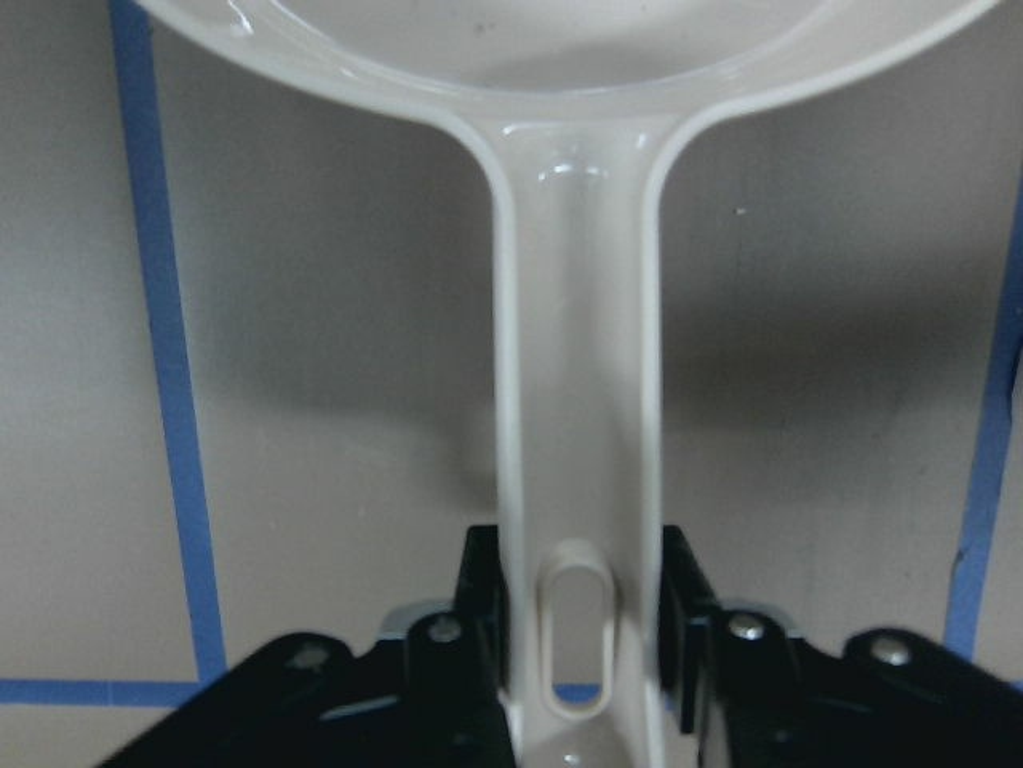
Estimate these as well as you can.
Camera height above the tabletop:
206 millimetres
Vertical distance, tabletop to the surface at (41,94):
0 millimetres
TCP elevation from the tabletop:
61 millimetres
